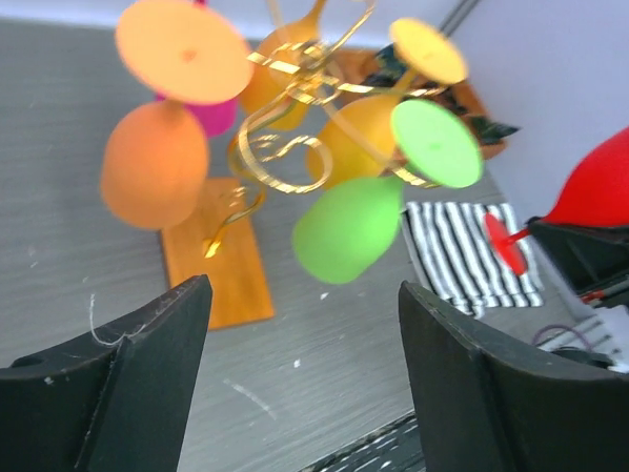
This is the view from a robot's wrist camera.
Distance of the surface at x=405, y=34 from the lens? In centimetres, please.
34.1 centimetres
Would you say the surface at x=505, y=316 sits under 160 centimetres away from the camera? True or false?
true
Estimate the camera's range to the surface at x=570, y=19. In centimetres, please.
77.9 centimetres
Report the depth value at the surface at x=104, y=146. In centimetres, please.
55.7 centimetres
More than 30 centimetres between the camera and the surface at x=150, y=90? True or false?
true
